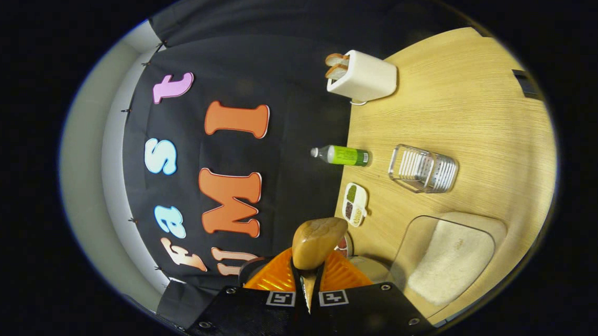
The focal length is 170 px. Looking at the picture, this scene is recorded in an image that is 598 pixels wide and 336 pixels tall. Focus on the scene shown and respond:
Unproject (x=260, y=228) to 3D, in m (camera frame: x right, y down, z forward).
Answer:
(-0.192, 0.337, 0.757)

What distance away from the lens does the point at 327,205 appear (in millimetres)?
799

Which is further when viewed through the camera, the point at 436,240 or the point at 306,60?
the point at 306,60

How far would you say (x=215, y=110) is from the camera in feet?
2.10

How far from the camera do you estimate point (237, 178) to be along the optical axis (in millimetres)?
698

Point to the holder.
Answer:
(423, 169)

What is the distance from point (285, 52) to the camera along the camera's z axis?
615 mm

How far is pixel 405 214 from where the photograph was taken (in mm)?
346

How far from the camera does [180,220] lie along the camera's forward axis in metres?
0.69

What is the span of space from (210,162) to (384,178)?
69.3cm

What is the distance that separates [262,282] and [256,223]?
72.6cm

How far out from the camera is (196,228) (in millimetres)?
707

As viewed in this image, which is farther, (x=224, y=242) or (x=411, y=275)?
(x=224, y=242)

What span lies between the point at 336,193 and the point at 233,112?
25.52 inches

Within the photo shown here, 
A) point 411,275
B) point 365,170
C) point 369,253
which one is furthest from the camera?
point 365,170

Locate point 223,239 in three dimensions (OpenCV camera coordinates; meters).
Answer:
(-0.401, 0.425, 0.735)

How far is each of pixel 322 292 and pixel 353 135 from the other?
69.7 cm

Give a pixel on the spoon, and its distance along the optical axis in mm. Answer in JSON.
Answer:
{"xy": [317, 243], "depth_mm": 94}

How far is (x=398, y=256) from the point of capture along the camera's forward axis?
325 mm
